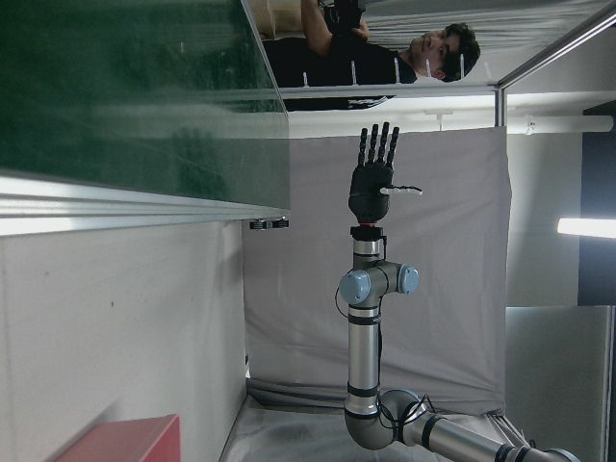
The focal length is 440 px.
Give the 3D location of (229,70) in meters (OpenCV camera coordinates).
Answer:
(-0.085, -0.171, 0.475)

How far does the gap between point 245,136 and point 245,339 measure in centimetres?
118.7

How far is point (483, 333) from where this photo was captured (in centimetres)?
158.7

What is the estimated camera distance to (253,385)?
1632 mm

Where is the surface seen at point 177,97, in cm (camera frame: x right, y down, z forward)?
(-8.9, -9.0, 29.9)

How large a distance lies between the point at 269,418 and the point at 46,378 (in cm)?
112.5

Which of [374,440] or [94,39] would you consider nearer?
[94,39]

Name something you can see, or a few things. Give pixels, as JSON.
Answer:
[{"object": "person", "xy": [423, 49]}]

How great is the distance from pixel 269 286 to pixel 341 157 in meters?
0.531

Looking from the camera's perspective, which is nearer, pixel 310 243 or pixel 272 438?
pixel 272 438

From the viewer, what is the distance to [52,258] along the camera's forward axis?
490mm

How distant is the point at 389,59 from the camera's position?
5.614 ft

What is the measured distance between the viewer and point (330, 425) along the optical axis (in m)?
1.484

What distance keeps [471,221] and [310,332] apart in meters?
0.697

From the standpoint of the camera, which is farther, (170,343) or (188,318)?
(188,318)

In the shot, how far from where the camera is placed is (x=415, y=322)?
1.594m

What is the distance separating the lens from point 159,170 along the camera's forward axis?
0.870ft

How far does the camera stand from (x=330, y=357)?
1.626 meters
